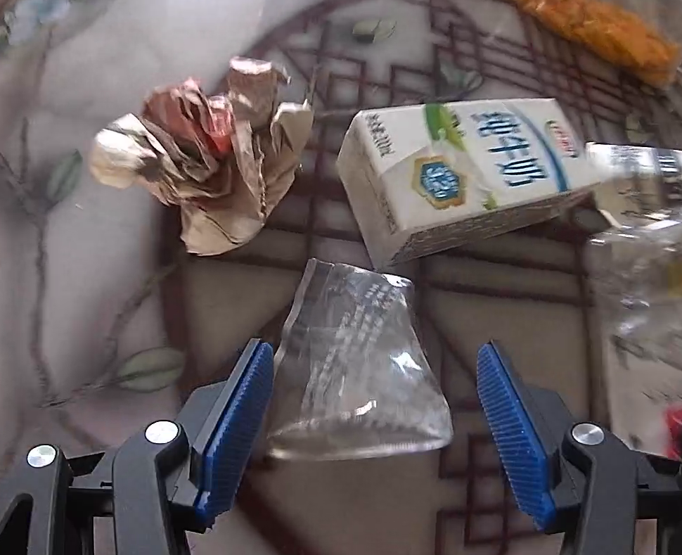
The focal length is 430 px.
The distance from the white milk carton at pixel (467, 191) to the table at pixel (24, 297) is 7 inches.
The depth of the white milk carton at pixel (467, 191) is 6 inches.
Of point (491, 199) and point (564, 29), the one in front from the camera's view is point (491, 199).
Between point (66, 391) and point (150, 461), the one more in the foreground is point (150, 461).
The photo places the table at pixel (24, 297) at a depth of 6 inches.
